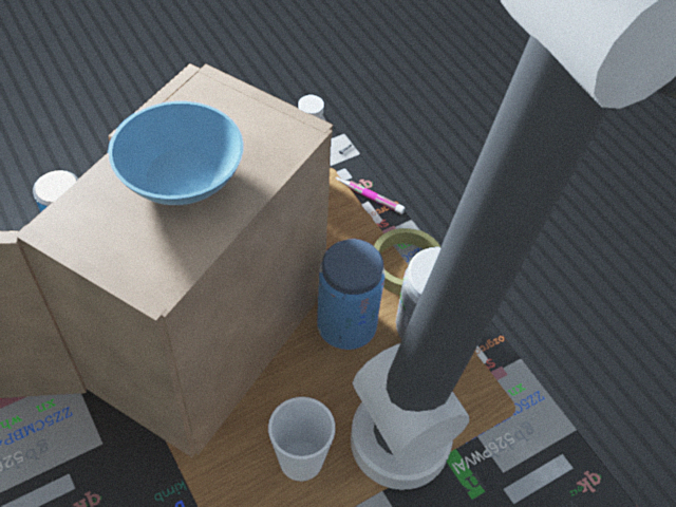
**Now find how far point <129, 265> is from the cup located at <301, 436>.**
314 mm

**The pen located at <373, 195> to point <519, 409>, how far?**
350 mm

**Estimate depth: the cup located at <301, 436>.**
894 mm

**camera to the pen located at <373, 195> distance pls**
1110 mm

